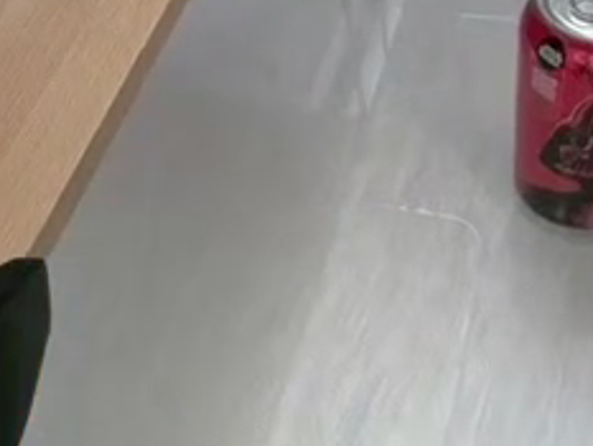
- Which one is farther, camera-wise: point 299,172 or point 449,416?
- Point 299,172
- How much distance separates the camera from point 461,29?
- 18.9 inches
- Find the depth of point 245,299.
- 16.0 inches
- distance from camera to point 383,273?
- 15.8 inches
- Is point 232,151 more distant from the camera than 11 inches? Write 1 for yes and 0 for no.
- 1
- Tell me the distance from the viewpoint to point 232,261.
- 16.5 inches
